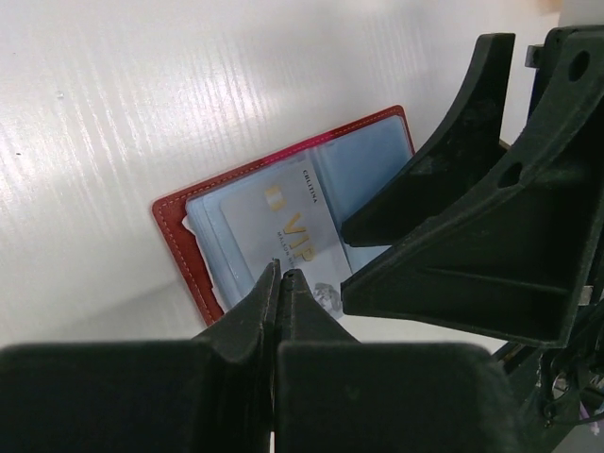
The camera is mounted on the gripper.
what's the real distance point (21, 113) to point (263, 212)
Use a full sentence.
Between point (21, 113) and point (263, 212), the distance is 10.3 centimetres.
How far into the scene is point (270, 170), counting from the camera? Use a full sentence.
The distance from the camera to point (270, 170) is 18.2 centimetres.
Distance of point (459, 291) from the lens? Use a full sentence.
Seen from the camera, point (459, 291) lies at a depth of 14.0 centimetres.
